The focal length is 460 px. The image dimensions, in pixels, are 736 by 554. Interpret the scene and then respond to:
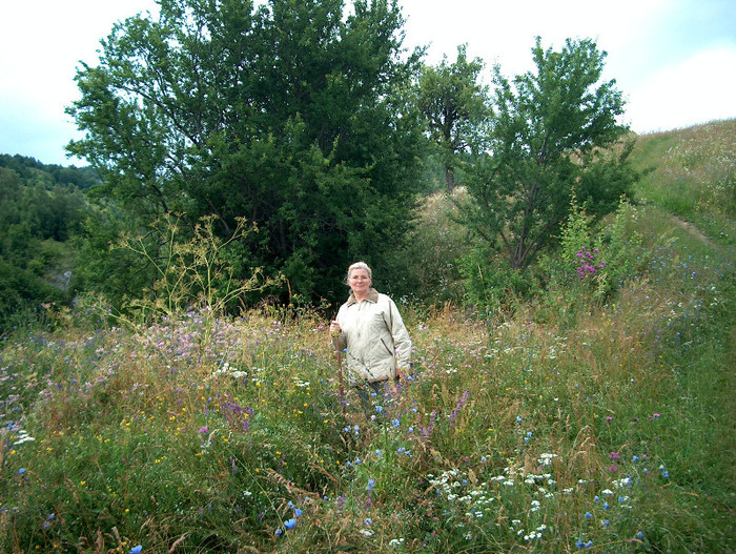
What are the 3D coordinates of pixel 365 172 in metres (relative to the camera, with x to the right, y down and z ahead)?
(-0.07, -2.92, 12.96)

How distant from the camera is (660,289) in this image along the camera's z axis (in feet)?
25.6

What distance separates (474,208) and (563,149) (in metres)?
2.39

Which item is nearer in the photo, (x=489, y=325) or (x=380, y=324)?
(x=380, y=324)

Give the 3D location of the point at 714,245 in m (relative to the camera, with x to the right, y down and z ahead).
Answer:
(8.46, -0.77, 11.28)

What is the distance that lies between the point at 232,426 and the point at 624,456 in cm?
287

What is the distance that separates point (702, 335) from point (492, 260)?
6313 mm

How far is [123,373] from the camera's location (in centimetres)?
492

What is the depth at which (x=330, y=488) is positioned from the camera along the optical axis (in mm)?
3312

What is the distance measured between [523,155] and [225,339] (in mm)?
8375

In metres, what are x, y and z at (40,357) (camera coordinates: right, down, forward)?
(-4.05, 1.00, 5.72)

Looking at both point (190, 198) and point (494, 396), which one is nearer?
point (494, 396)

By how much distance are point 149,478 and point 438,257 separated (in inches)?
505

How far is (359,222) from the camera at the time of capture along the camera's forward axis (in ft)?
41.4

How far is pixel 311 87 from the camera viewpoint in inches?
509

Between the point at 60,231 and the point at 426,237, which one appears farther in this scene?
the point at 60,231

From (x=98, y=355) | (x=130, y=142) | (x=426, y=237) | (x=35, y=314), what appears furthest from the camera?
(x=426, y=237)

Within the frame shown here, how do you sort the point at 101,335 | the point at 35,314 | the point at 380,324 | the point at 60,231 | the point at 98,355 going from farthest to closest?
the point at 60,231 → the point at 35,314 → the point at 101,335 → the point at 98,355 → the point at 380,324

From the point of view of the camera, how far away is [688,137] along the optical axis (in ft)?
66.9

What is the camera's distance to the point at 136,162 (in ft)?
38.0

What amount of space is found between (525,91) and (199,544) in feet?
35.0

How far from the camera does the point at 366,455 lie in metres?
3.32

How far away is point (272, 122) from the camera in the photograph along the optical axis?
12562mm
